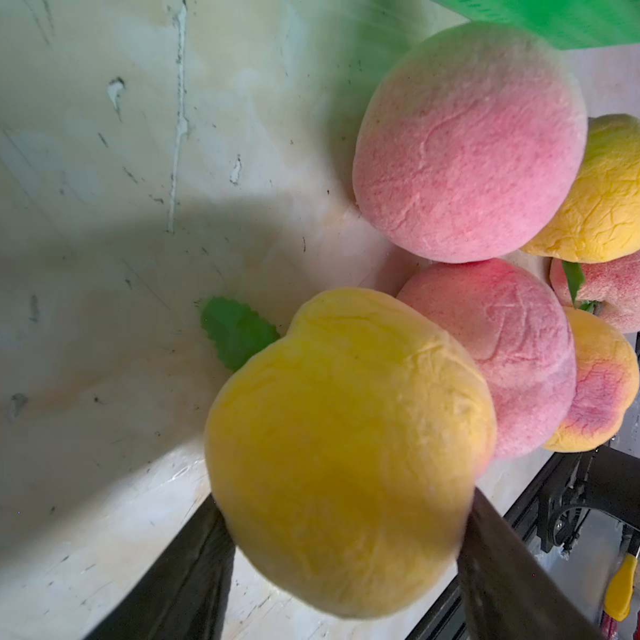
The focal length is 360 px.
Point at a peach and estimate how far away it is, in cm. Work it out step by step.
Position in the image: (607, 361)
Edge pixels: (586, 450), (605, 322)
Span in the image = sqrt((605 - 586)**2 + (450 - 322)**2) = 129 px
True span ~ 6.4 cm
Depth = focal length * true span / span in the image = 360 * 6.4 / 129 = 17.9 cm
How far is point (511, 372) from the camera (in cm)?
12.1
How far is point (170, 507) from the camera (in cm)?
11.2
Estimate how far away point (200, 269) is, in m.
0.108
